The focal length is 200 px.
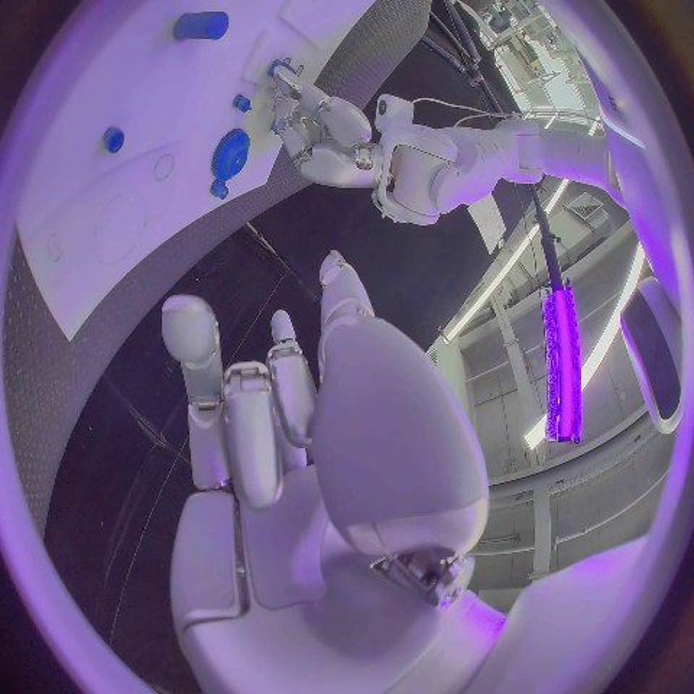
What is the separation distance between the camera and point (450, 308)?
1149 millimetres

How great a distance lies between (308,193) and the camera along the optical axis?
861 millimetres

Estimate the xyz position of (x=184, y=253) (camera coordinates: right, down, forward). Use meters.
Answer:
(-0.243, -0.115, 0.232)

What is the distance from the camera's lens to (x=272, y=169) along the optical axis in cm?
32.9

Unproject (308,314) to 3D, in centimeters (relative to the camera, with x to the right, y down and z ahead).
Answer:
(-16.6, -13.2, 99.7)

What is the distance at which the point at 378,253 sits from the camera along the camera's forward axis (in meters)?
1.011

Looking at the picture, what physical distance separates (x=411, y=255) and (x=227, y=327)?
979 millimetres

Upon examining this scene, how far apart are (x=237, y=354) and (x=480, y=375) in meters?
3.205

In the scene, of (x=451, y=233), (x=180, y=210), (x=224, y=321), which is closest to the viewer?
(x=180, y=210)

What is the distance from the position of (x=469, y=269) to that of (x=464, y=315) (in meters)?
1.526

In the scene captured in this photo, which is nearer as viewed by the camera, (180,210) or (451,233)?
(180,210)

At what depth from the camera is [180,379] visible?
22.40 inches

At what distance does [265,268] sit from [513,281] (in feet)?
11.787

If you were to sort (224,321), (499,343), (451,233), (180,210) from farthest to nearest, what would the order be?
(499,343), (451,233), (224,321), (180,210)

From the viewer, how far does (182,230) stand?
199 millimetres

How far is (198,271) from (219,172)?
60.9 centimetres

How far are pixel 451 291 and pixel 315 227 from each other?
877 mm

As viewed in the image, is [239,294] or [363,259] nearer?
[239,294]

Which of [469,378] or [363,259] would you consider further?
[469,378]

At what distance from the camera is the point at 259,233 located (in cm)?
87.5

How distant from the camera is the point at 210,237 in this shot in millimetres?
282

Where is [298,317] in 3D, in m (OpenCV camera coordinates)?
(-0.210, -0.115, 0.953)

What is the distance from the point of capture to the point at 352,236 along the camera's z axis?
0.970 m
